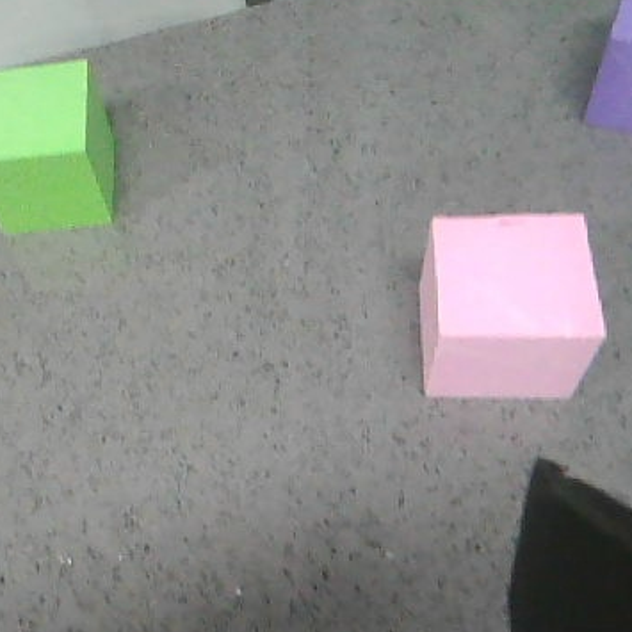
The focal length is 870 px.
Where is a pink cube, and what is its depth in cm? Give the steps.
Position in the image: (511, 321)
Edges: (512, 216), (512, 396)
Apparent size = 396 - 216 = 180 px
Real size ≈ 7.8 cm
Depth = focal length * real size / apparent size = 870 * 7.8 / 180 = 37.7 cm
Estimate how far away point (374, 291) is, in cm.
42.7
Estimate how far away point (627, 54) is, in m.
0.414
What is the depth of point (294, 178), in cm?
46.6
